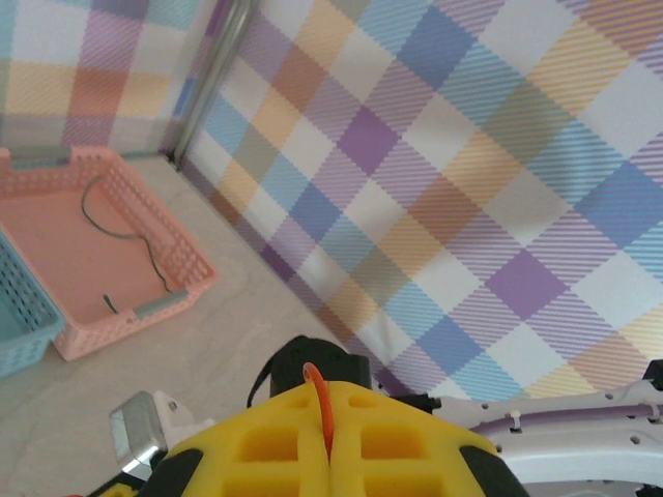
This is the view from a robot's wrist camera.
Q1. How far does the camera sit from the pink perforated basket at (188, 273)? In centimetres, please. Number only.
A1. 61.6

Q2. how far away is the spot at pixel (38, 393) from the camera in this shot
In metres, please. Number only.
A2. 0.436

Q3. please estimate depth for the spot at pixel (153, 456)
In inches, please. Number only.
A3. 8.3

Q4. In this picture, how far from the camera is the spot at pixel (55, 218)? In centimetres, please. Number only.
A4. 59.0

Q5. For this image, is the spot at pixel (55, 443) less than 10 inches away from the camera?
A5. No.

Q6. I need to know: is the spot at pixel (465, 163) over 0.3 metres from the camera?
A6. Yes.

